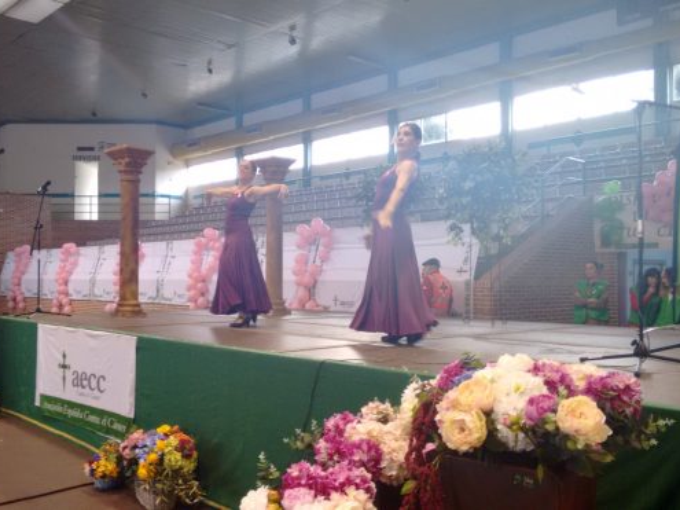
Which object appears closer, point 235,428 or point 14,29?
point 235,428

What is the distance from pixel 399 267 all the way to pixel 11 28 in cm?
1113

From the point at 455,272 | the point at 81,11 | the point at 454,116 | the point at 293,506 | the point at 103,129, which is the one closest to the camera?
the point at 293,506

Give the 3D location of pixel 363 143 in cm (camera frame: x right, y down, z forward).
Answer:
(55, -264, 1595)

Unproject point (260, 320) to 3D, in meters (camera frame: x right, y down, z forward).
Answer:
(-0.68, 0.56, 5.67)

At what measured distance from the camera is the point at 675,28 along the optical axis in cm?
1033

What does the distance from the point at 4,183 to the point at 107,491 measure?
17.7 m

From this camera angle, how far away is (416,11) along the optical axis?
1168 cm

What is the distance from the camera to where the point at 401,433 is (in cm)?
192

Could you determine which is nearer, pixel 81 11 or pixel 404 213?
pixel 404 213

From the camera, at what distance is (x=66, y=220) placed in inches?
713

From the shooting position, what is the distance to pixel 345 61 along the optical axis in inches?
567

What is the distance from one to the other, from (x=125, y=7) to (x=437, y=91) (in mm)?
5989

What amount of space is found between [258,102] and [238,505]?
1572 cm

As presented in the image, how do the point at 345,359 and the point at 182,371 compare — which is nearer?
the point at 345,359

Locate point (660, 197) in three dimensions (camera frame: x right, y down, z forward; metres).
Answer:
(3.36, -0.61, 7.25)

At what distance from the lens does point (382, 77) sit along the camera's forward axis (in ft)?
50.4

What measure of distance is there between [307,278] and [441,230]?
5.86 feet

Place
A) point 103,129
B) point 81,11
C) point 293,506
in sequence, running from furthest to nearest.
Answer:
point 103,129 → point 81,11 → point 293,506

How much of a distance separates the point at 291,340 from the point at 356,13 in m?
9.00

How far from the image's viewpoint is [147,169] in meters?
19.2

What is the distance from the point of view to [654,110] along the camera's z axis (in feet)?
36.9

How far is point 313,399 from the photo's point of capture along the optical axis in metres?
2.78
